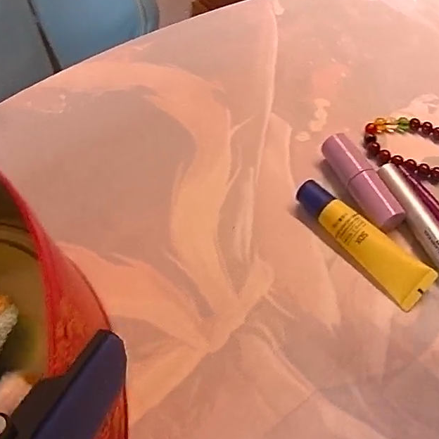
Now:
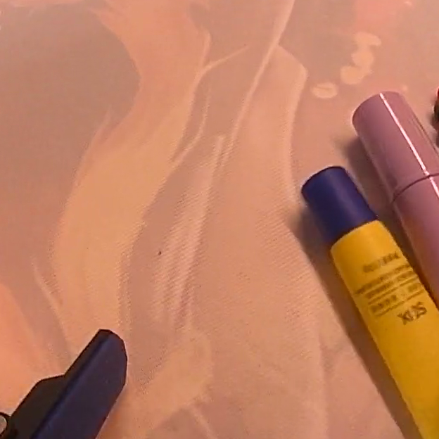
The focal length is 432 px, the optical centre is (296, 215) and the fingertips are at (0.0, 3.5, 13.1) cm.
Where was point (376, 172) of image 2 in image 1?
[336, 173]
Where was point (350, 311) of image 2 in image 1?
[334, 242]
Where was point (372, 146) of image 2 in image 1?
[332, 161]
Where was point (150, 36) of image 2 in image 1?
[192, 112]
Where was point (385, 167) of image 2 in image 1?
[340, 170]
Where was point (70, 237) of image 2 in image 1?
[179, 229]
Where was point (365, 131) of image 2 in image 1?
[328, 155]
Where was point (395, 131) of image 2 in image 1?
[343, 153]
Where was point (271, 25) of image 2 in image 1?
[264, 100]
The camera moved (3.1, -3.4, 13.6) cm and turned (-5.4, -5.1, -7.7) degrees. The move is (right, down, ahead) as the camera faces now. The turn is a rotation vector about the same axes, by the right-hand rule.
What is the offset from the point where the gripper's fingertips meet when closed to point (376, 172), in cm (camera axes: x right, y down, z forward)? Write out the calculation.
In image 1: (336, 173)
Lens distortion: small
Corrected for the turn = (336, 173) rotated by (5.4, 5.1, 7.7) degrees = (384, 139)
Parallax in y = 139 - 172 = -33 px
Pixels from centre = 139 - 215 = -76 px
Depth = (focal length * move down - pixels from centre * move ahead) / parallax = (432 * (-3.4) - (-76) * 13.6) / (-33) = (-1468.8 - (-1033.6)) / (-33) = -435.2 / (-33) = 13.2 cm
Right of the camera = (x - centre x) * depth / focal length = (376 - 296) * 13.2 / 432 = 2.4 cm
Down from the camera = (y - centre y) * depth / focal length = (172 - 215) * 13.2 / 432 = -1.3 cm
From the fingertips = (right, down, depth) - fingertips = (2.4, -1.3, 13.2) - (0.0, 3.5, 13.1) = (2.4, -4.8, 0.1) cm
If I closed now, would that point be between the fingertips? no
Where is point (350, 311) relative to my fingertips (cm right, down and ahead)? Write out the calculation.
In image 1: (334, 242)
Lens distortion: small
Corrected for the turn = (334, 242) rotated by (5.4, 5.1, 7.7) degrees = (372, 209)
Parallax in y = 209 - 311 = -102 px
Pixels from centre = 209 - 215 = -6 px
Depth = (focal length * move down - pixels from centre * move ahead) / parallax = (432 * (-3.4) - (-6) * 13.6) / (-102) = (-1468.8 - (-81.6)) / (-102) = -1387.2 / (-102) = 13.6 cm
Right of the camera = (x - centre x) * depth / focal length = (350 - 296) * 13.6 / 432 = 1.7 cm
Down from the camera = (y - centre y) * depth / focal length = (311 - 215) * 13.6 / 432 = 3.0 cm
From the fingertips = (right, down, depth) - fingertips = (1.7, 3.0, 13.6) - (0.0, 3.5, 13.1) = (1.7, -0.5, 0.5) cm
If I closed now, would that point be between the fingertips? maybe
